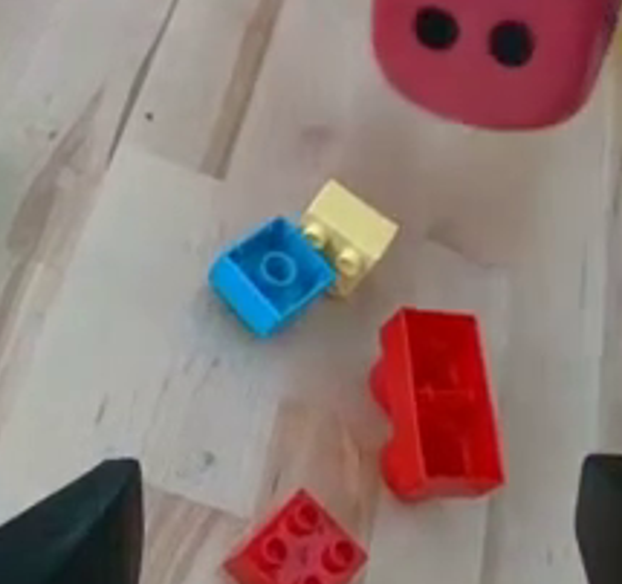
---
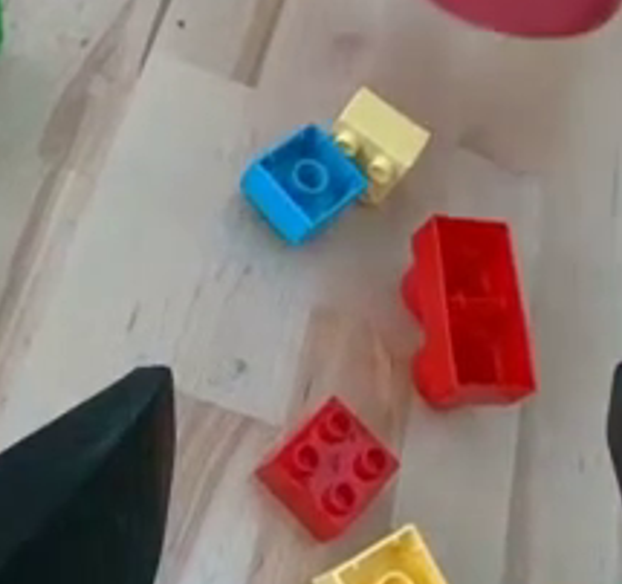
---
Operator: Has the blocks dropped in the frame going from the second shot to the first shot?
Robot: yes
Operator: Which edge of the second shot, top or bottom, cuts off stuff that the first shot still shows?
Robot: top
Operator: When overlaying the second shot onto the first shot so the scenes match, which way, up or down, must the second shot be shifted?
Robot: down
